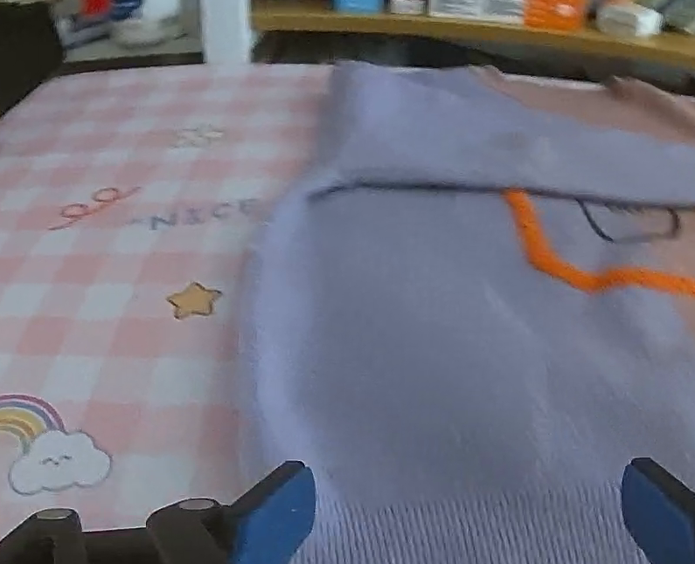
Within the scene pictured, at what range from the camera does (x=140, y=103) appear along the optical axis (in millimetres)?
501

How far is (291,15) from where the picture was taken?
0.566 metres

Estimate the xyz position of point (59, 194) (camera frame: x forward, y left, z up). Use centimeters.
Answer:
(38.8, 18.7, 5.7)

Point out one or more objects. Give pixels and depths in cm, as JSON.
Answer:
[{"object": "lilac hem", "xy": [469, 551], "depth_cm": 18.6}]

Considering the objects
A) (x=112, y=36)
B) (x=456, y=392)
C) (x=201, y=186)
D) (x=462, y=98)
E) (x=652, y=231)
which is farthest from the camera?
(x=112, y=36)

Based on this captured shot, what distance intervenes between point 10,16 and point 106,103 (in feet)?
0.599

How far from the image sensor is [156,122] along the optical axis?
1.538 feet

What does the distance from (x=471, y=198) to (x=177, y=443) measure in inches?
8.14

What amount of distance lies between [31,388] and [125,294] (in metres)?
0.069

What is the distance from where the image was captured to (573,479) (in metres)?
0.202

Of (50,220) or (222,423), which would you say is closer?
(222,423)

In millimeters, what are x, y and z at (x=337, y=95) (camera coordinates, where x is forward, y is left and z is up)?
(440, 10, 128)

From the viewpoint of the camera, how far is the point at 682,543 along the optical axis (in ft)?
0.302

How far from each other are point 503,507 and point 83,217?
288mm

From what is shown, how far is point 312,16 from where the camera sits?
56.2cm

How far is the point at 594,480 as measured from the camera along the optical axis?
0.658 ft

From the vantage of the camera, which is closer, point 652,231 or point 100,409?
point 100,409

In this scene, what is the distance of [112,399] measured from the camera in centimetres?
25.4
